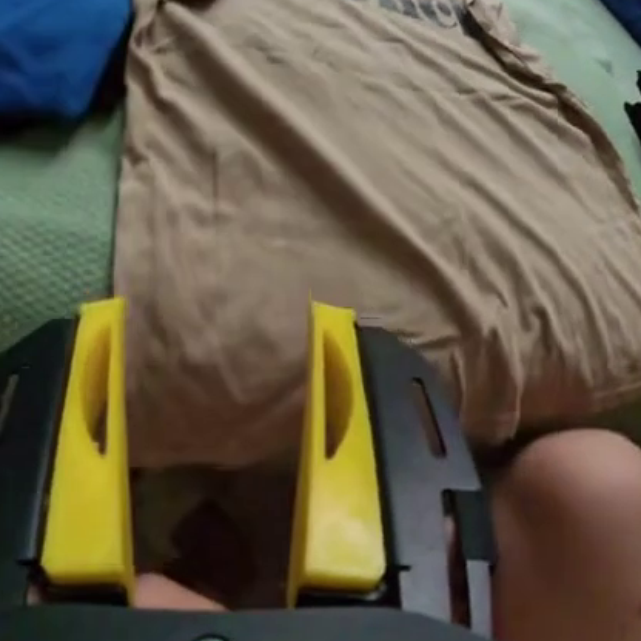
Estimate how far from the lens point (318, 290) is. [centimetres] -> approximately 26.9 cm
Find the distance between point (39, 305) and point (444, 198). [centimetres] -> approximately 29.5 cm
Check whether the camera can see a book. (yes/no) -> no
